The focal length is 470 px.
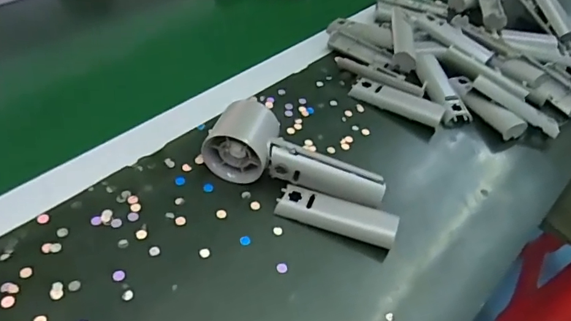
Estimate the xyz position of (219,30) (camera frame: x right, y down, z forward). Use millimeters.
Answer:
(-126, -249, 892)

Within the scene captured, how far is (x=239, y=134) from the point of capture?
0.395 m

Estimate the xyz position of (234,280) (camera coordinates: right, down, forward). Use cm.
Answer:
(-4.0, 9.4, 36.4)

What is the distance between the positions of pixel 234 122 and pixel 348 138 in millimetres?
140

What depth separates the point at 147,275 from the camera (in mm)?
357

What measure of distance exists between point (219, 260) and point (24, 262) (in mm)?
146

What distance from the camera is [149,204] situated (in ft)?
1.317

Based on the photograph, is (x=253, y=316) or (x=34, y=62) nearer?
(x=253, y=316)

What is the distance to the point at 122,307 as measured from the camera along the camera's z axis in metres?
0.338

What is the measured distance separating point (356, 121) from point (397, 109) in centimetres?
5.3

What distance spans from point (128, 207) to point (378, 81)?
1.026ft

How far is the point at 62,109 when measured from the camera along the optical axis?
0.818 m

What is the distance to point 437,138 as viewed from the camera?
515 millimetres

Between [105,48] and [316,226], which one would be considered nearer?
[316,226]

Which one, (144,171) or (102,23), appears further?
(102,23)

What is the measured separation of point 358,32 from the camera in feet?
1.988

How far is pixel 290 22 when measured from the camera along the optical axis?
2.927 feet

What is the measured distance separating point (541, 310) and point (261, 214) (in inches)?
41.50

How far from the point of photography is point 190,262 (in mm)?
370

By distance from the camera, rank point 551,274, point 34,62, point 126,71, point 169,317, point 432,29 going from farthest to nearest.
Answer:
point 551,274
point 126,71
point 34,62
point 432,29
point 169,317

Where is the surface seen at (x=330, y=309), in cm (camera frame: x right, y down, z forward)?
(3.4, 11.4, 35.6)

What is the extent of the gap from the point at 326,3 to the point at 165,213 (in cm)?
61.2

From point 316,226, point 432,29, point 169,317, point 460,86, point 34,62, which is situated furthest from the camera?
point 34,62
